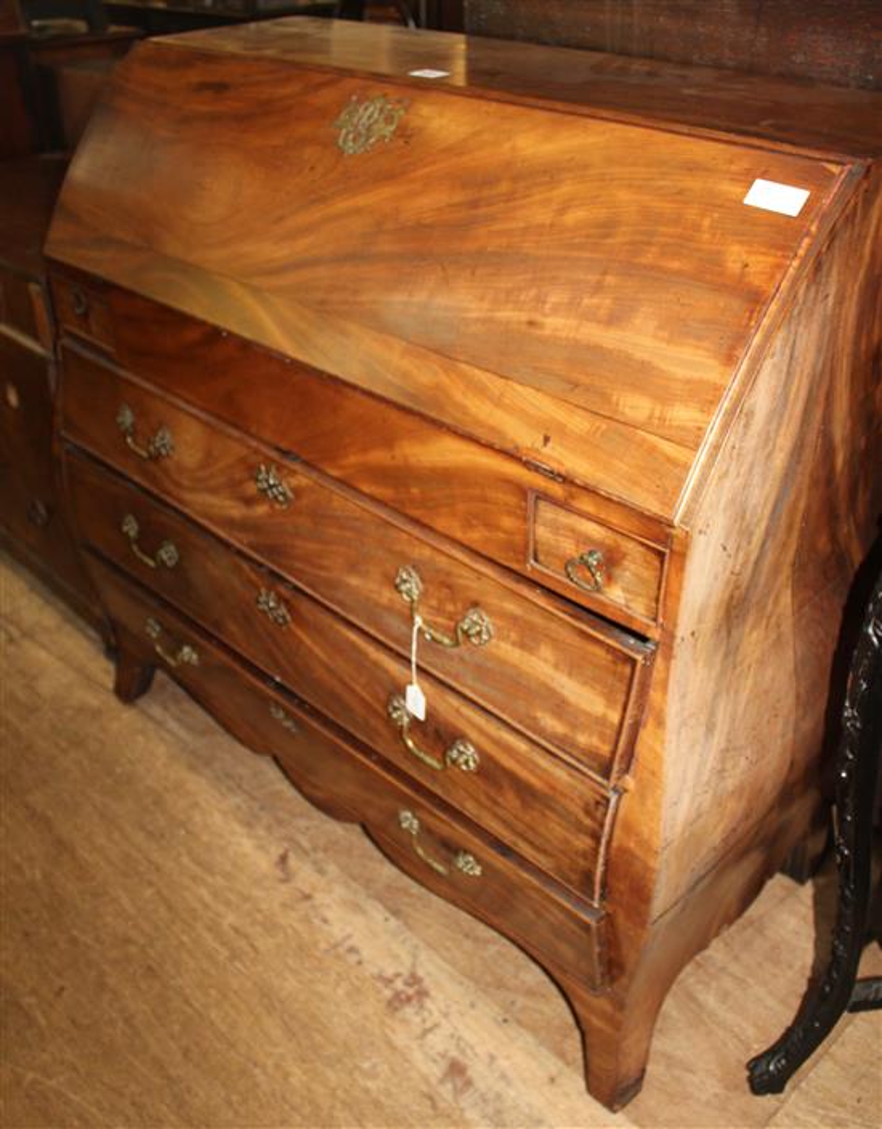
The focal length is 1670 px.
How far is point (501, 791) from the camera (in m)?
2.193
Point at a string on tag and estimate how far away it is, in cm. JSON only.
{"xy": [414, 685], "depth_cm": 223.0}
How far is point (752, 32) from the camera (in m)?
2.265
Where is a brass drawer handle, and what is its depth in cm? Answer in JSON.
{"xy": [464, 627], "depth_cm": 210.0}
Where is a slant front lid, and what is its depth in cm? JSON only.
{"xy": [446, 246], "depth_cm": 204.5}
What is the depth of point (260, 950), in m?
2.665
